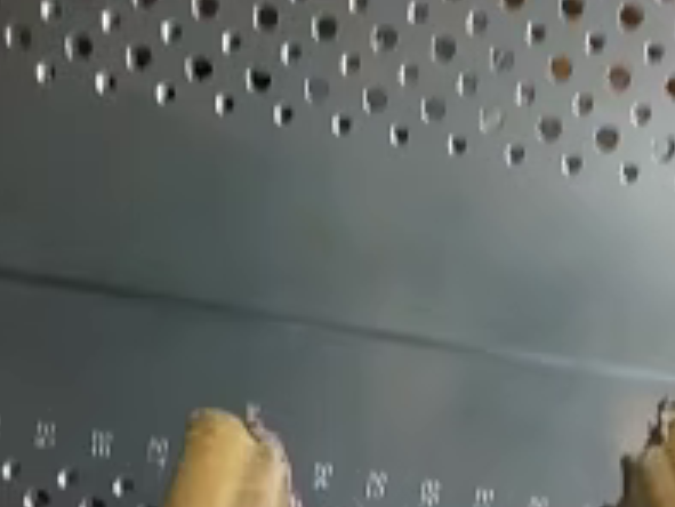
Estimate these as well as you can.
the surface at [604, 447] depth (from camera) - 36.9 centimeters
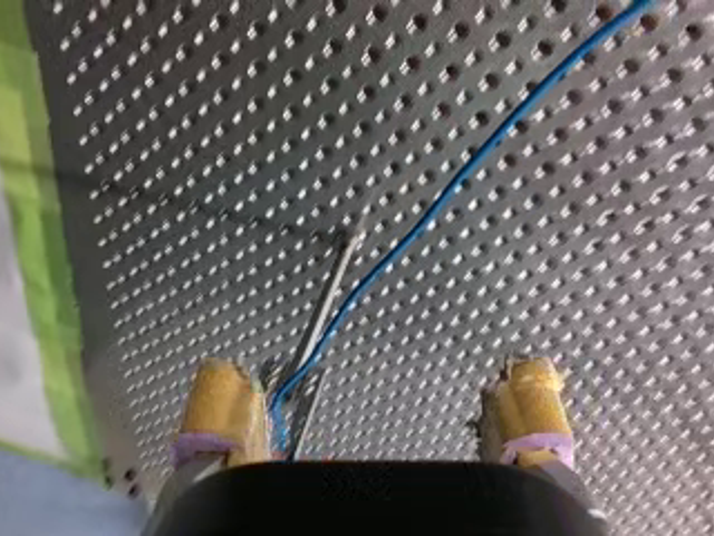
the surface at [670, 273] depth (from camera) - 36.1 centimeters
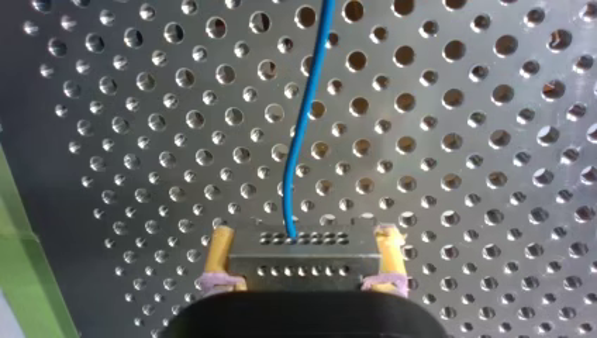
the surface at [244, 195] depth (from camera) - 22.3 centimeters
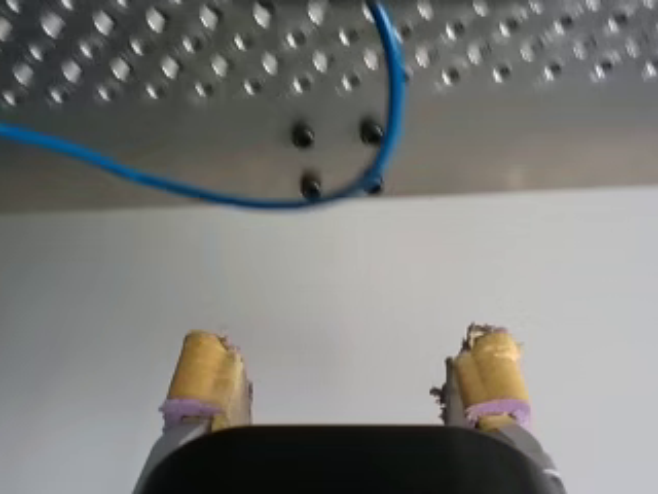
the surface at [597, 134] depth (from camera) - 27.5 centimeters
